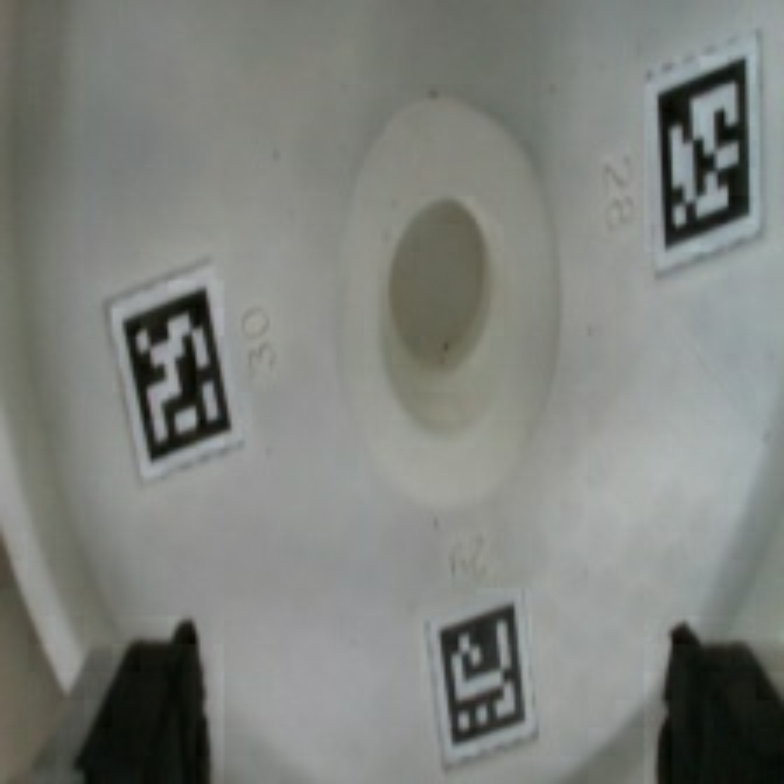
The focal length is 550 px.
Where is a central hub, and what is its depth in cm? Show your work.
Pixel: (439, 299)
Endpoints: (390, 285), (484, 285)
Apparent span = 484 - 390 = 94 px
Real span ≈ 2.2 cm
Distance from the camera = focal length × real span / apparent span = 550 × 2.2 / 94 = 12.9 cm
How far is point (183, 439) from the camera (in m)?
0.133
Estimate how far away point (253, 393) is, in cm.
13.1
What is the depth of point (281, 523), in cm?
13.8
